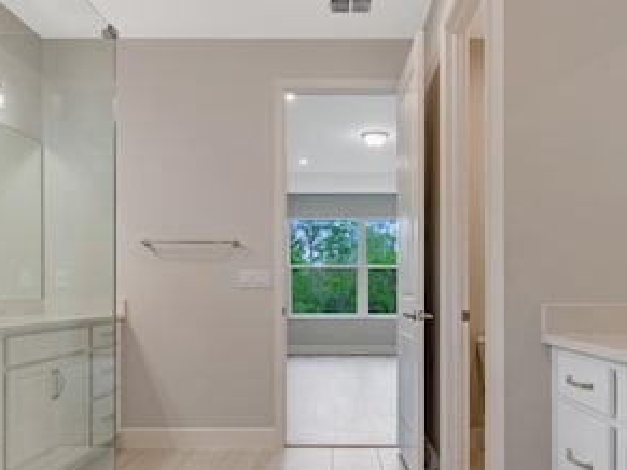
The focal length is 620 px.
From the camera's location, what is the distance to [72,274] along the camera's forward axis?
2377 millimetres

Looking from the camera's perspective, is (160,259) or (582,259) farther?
(160,259)

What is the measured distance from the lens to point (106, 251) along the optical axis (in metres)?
2.49

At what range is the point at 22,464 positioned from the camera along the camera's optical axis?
1.95 metres

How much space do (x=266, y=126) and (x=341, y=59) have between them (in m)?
0.64

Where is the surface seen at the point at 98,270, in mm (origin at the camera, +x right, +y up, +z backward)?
(-830, -149, -2441)

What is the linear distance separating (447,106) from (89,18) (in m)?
1.62

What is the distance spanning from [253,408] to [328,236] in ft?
22.3

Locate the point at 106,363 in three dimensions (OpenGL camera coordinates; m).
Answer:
(-0.85, -0.54, -2.55)

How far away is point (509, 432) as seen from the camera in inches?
75.3

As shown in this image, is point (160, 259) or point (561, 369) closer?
point (561, 369)

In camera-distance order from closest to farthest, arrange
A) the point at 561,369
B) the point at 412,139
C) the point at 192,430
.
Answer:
1. the point at 561,369
2. the point at 412,139
3. the point at 192,430

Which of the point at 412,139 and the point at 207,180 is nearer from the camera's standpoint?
the point at 412,139

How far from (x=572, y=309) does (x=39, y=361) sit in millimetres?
1747

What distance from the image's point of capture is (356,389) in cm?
649

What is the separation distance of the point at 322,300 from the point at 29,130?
8.42m

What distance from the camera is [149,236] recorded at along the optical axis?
13.4ft

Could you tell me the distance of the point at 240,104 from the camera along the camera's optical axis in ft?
13.6

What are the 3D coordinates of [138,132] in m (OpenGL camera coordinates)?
(-1.12, 0.64, -4.17)

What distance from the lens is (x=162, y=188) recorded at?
4.12 m

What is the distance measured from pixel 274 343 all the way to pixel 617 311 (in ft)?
7.91

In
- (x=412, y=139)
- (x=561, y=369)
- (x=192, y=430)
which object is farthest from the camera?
(x=192, y=430)

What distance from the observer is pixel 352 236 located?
34.7 ft
